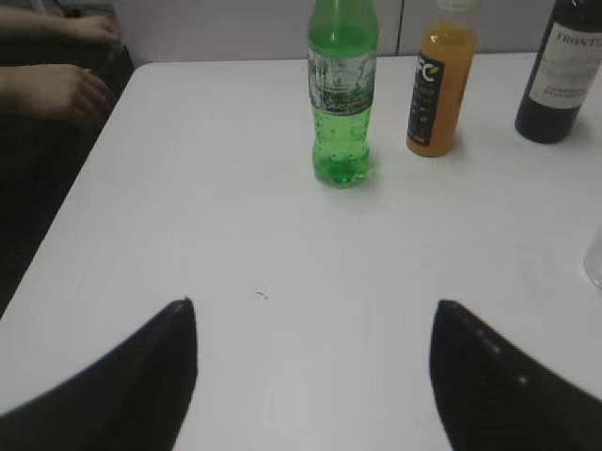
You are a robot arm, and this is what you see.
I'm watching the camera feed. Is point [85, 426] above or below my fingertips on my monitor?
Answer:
below
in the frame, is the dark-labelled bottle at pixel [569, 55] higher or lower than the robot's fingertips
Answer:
higher
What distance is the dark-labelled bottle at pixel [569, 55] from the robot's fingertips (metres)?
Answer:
0.427 metres
